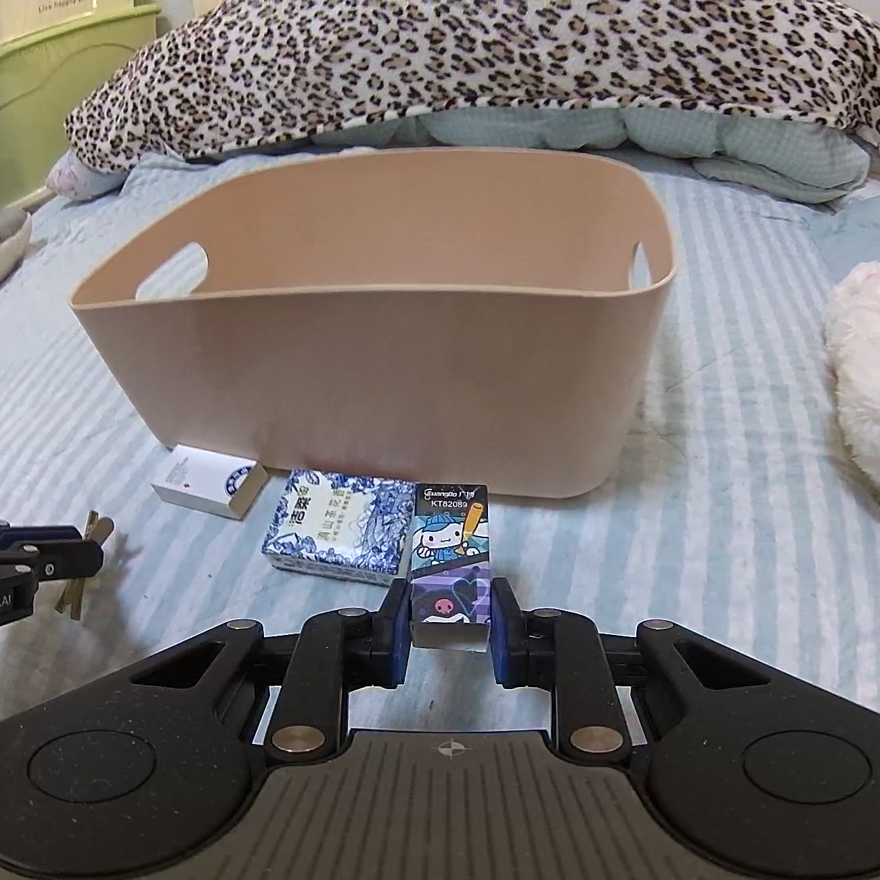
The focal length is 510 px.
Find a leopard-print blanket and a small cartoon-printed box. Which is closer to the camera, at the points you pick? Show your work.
Leopard-print blanket: pixel (256, 72), depth ≈ 56.5 cm
Small cartoon-printed box: pixel (451, 551), depth ≈ 13.2 cm
Comparison: 13.2 < 56.5
Closer to the camera: small cartoon-printed box
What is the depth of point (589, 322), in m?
0.150
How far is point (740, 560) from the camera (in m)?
0.208
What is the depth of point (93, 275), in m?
0.218
